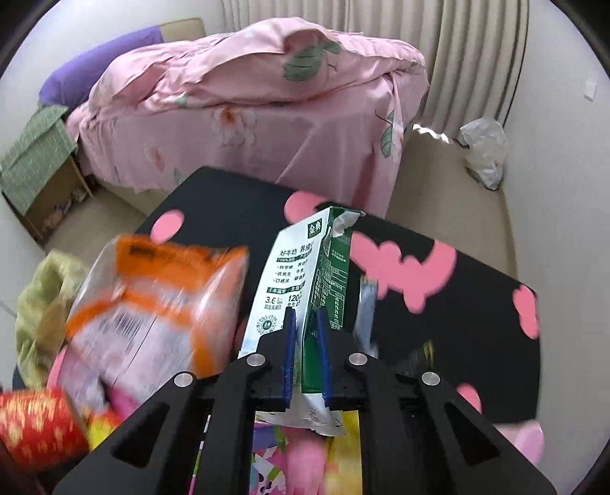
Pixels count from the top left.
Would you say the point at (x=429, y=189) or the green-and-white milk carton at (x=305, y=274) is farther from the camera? point at (x=429, y=189)
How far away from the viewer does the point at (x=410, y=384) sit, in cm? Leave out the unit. 6.8
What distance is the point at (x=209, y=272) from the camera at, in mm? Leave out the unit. 169
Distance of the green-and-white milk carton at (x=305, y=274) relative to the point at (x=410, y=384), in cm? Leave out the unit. 9.3
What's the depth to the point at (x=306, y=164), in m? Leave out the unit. 0.298
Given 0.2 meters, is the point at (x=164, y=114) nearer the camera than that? no
